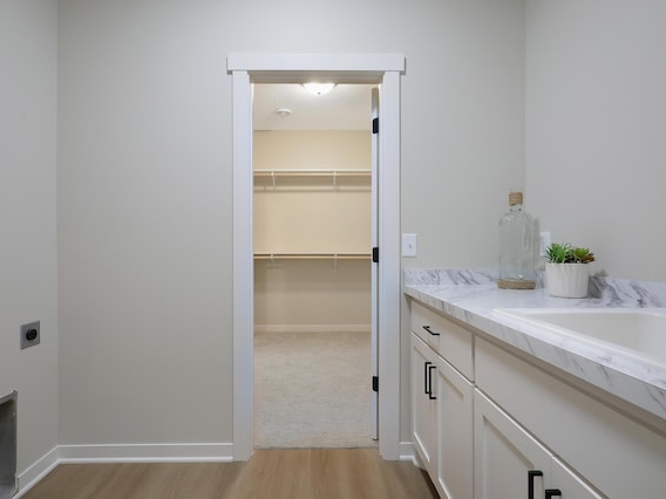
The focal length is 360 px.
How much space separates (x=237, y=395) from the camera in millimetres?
1757

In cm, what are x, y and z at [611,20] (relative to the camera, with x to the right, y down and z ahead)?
(100, -83, 133)

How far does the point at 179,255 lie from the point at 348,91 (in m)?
2.40

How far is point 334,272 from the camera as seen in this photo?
461 cm

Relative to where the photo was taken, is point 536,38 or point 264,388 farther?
point 264,388

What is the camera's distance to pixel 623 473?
0.58 m

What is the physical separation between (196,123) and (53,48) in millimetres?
771

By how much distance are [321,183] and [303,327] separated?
6.11 ft

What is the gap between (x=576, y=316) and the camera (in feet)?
3.51

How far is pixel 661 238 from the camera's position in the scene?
44.8 inches

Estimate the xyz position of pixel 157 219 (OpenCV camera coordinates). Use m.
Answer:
(-0.88, -0.15, 1.76)

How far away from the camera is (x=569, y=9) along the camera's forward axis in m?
1.55

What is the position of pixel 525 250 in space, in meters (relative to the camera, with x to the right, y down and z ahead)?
(0.93, 0.00, 1.76)

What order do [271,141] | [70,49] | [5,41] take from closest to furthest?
[5,41] → [70,49] → [271,141]

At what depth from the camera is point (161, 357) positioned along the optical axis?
5.76 ft

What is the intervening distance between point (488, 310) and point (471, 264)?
2.73 ft

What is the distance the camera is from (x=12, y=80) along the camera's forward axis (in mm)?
1460

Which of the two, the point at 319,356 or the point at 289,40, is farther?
the point at 319,356

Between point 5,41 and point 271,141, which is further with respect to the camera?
point 271,141

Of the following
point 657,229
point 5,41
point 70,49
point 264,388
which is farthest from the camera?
point 264,388

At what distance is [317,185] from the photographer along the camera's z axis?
14.7 ft

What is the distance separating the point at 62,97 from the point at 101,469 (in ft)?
6.01

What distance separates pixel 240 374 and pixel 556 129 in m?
1.87
